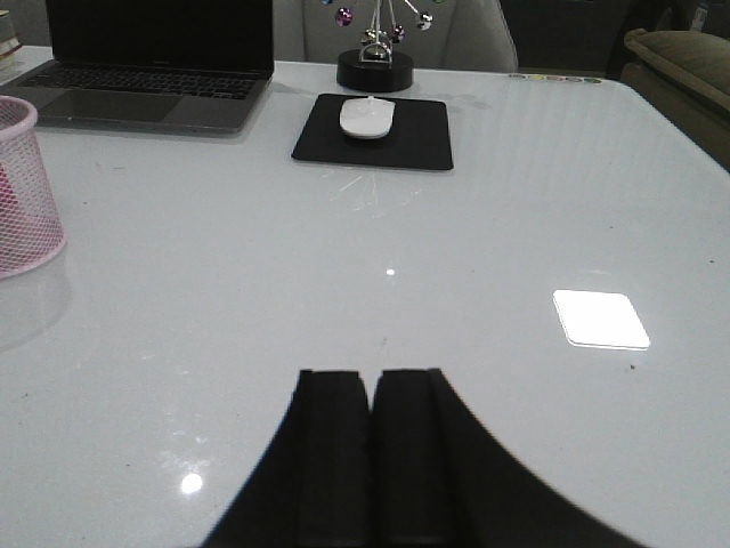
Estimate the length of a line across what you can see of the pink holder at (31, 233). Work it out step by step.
Physical size ~ 11.0 cm
Edges: (32, 105), (32, 267)
Apparent size = 267 - 105 = 162 px
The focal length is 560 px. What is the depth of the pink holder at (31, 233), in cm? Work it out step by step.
Depth = focal length * physical size / apparent size = 560 * 11.0 / 162 = 38.0 cm
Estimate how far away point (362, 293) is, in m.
0.39
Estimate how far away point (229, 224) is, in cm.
45.9
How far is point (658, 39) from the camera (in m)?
1.46
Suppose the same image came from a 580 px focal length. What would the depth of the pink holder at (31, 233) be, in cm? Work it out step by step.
Depth = focal length * physical size / apparent size = 580 * 11.0 / 162 = 39.4 cm
